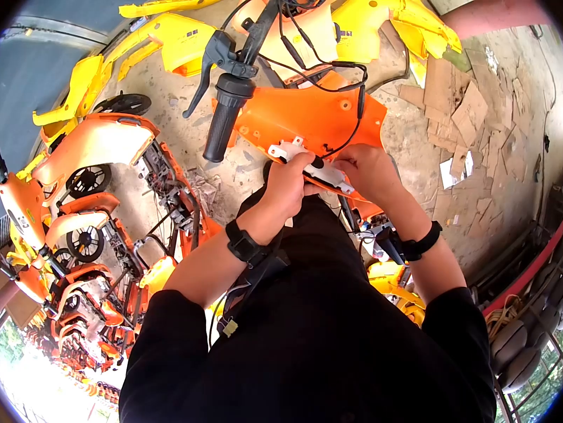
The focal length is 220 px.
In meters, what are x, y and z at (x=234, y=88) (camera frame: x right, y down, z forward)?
(-0.061, -0.158, 0.242)

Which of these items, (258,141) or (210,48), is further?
(258,141)

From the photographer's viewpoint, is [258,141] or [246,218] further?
[258,141]

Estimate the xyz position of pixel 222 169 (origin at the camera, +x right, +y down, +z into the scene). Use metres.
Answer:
(-0.347, -0.245, 1.229)

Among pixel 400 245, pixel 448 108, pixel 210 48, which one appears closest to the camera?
pixel 210 48

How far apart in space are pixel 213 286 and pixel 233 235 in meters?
0.083

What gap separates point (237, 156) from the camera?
1225mm

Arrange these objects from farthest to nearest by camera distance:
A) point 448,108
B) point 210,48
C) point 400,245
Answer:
point 448,108
point 400,245
point 210,48

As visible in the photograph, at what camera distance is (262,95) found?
0.327 m

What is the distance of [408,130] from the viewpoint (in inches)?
44.12

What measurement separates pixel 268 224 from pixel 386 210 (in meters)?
0.173

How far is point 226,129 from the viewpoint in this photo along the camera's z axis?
0.291 metres

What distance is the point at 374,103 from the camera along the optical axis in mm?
299

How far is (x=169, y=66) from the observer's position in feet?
2.775

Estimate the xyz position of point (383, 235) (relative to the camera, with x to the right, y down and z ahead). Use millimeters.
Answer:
(175, 41, 340)

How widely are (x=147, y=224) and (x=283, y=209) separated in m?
1.465

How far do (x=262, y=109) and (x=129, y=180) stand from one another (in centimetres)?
138.2

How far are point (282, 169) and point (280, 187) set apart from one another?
2.9 cm

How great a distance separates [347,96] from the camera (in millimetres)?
317

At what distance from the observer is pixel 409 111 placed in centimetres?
108.0

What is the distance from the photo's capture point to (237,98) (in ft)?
0.841

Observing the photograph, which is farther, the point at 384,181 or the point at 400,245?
the point at 400,245

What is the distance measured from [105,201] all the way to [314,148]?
1.483 metres
